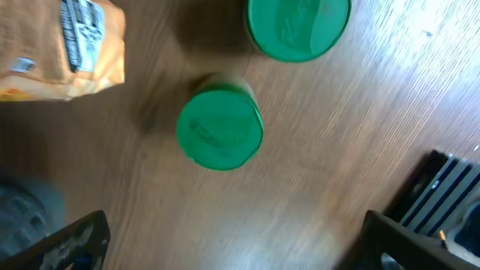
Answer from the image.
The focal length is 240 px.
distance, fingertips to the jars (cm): 9.7
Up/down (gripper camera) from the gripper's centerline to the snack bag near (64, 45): up
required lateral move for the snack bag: left
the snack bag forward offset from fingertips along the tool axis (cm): 10.3
